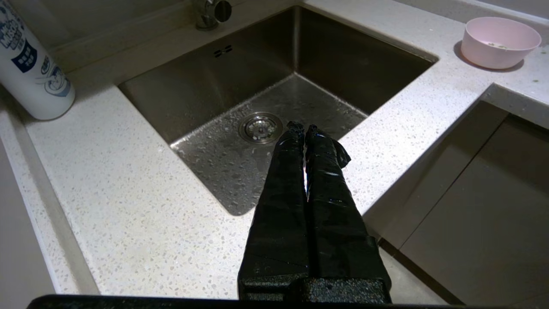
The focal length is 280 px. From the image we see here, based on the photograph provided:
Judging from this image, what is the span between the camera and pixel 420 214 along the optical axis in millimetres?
873

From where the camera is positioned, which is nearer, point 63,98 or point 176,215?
point 176,215

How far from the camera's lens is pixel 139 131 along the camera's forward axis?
1.429 ft

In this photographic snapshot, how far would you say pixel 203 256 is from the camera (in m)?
0.29

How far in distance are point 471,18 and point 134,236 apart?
2.507ft

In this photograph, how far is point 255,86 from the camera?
77.9cm

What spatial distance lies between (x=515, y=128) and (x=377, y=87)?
0.943 ft

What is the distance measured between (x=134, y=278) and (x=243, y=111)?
541 millimetres

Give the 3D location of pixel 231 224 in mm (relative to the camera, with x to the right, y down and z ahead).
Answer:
(-49, 75, 316)

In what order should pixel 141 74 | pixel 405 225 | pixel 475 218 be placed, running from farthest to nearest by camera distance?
pixel 405 225 → pixel 475 218 → pixel 141 74

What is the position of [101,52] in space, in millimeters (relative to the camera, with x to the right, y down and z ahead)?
(-363, -222, 578)

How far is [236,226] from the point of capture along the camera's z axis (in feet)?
1.03

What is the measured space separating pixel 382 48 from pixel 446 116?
0.27 m

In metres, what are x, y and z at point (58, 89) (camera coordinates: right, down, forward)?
(-0.350, -0.111, 0.446)

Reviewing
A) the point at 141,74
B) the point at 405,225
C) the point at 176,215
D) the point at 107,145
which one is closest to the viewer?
the point at 176,215

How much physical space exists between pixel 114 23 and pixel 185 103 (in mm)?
211

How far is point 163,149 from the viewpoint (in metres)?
0.41

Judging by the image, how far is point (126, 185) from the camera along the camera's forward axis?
0.37 meters

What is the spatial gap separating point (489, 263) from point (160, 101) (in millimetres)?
988

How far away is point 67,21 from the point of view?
52.3cm

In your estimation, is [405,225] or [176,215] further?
[405,225]

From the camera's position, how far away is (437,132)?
404mm
